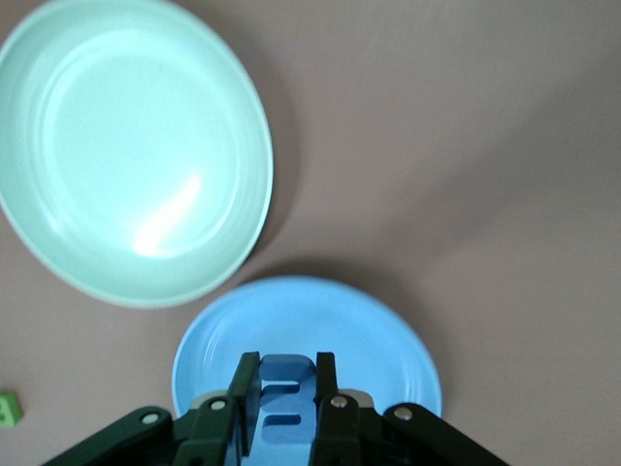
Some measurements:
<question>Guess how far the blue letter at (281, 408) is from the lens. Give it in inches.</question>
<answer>6 in.</answer>
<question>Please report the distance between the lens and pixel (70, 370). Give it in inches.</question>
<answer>13 in from the camera.</answer>
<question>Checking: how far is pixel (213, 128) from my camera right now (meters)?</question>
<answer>Approximately 0.24 m.</answer>
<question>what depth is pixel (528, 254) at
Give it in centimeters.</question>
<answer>Somewhere near 25 cm.</answer>
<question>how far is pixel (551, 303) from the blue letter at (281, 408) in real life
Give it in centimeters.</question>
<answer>They're about 21 cm apart.</answer>
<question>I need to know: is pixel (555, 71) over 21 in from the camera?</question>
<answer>nope</answer>
